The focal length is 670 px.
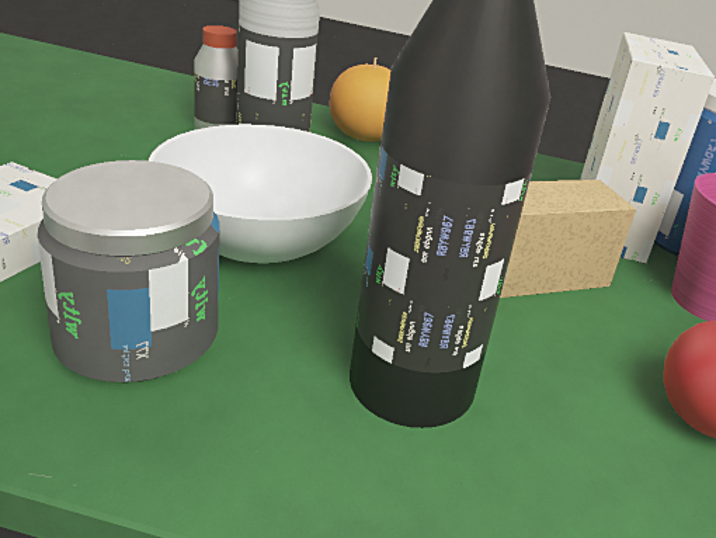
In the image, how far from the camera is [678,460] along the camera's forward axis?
0.373 m

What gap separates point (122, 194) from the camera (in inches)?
14.32

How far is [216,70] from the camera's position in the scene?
2.068 feet

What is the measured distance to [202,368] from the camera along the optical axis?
1.318 feet

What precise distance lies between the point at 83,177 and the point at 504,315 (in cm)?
27.9

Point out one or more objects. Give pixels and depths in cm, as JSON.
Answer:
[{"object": "box", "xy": [567, 238], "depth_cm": 47.5}, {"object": "bowl", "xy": [273, 187], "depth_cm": 56.1}]

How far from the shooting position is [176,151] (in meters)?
0.516

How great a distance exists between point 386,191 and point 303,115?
32.8cm

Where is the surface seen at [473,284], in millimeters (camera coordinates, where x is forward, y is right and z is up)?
(328, 57, -8)

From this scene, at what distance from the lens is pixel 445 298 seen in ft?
1.081

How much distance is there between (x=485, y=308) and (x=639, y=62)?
0.260 metres

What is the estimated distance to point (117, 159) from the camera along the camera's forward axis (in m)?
0.607

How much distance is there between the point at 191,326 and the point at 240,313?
0.066 metres

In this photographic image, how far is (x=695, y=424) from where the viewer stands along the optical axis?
14.83 inches

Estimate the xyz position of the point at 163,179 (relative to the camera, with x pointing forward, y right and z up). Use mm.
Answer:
(383, -106, 50)
